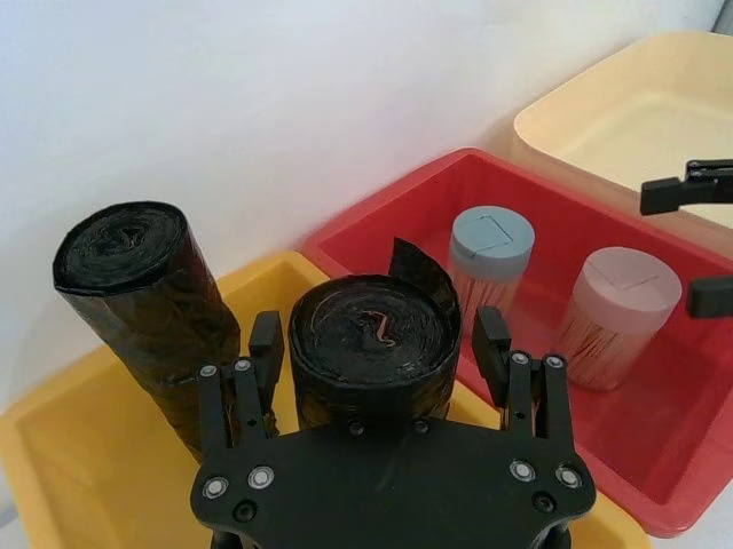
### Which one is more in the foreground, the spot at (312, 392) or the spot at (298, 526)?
The spot at (298, 526).

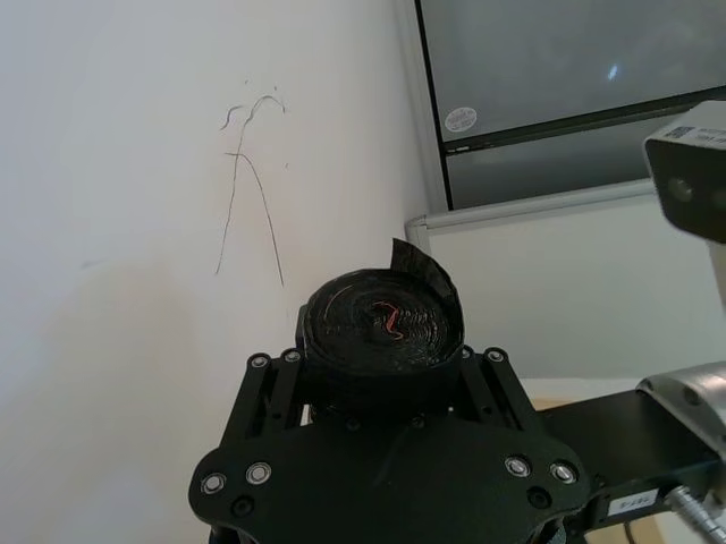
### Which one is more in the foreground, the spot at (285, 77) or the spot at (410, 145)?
The spot at (285, 77).

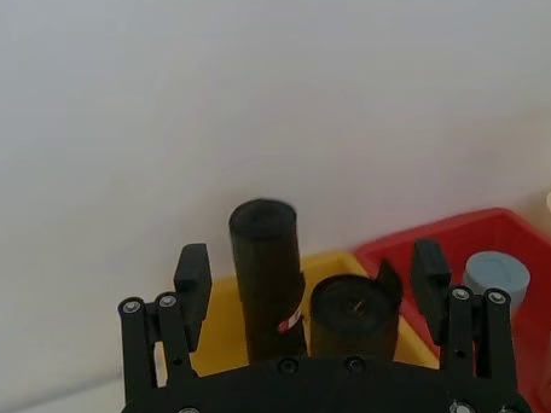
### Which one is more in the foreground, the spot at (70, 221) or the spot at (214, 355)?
The spot at (70, 221).

